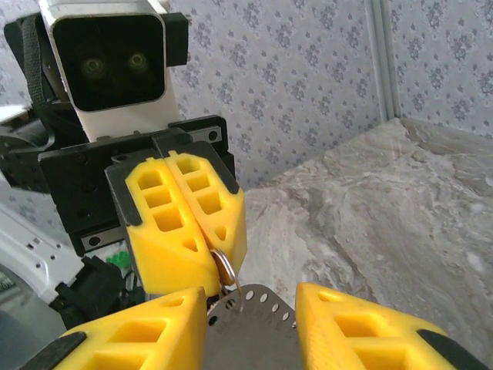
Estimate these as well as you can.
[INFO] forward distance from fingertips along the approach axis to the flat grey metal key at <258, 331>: 0.9 cm
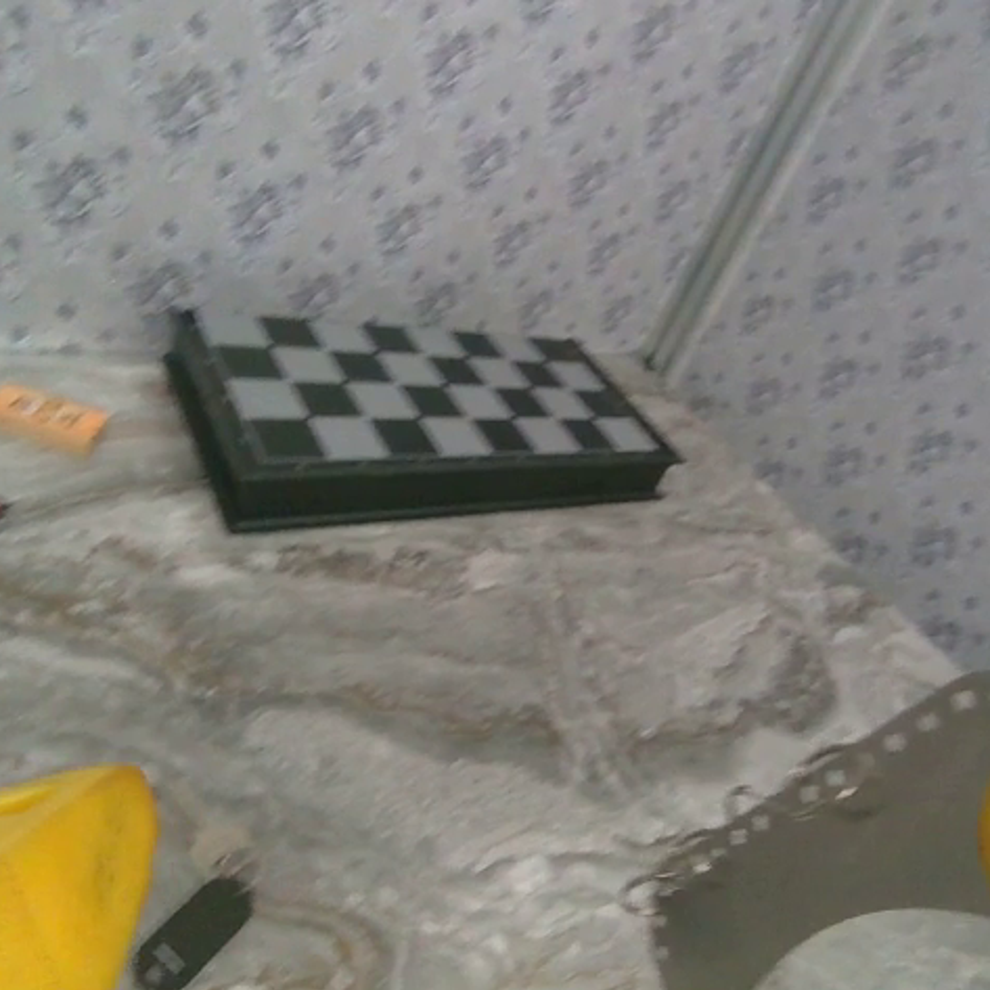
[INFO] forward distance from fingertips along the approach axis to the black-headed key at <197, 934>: 13.7 cm
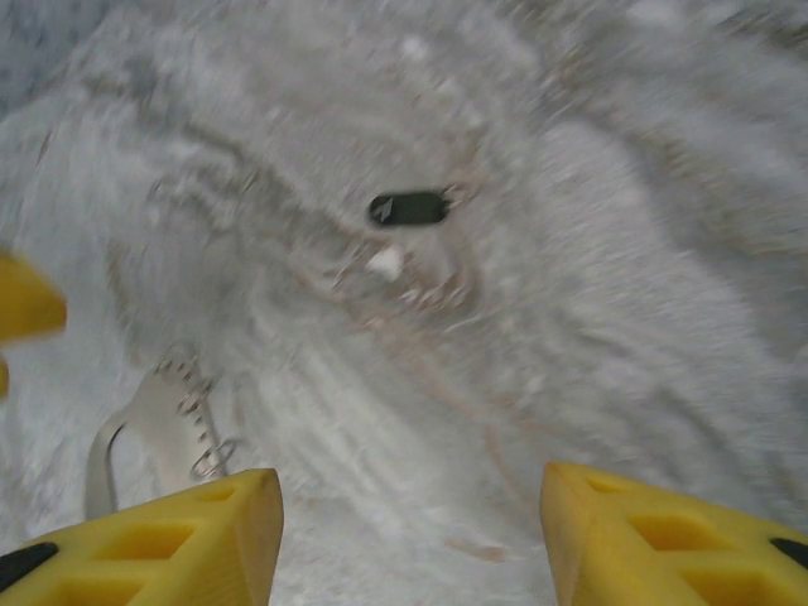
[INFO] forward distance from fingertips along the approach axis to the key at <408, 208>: 20.7 cm
